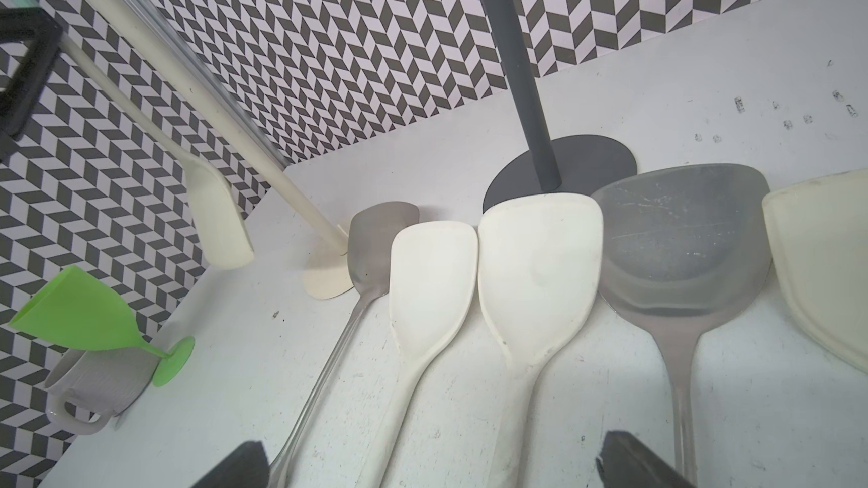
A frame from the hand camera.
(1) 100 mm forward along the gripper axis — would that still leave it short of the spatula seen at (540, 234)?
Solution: yes
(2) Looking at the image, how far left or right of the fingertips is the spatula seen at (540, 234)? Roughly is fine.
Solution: 92 mm to the right
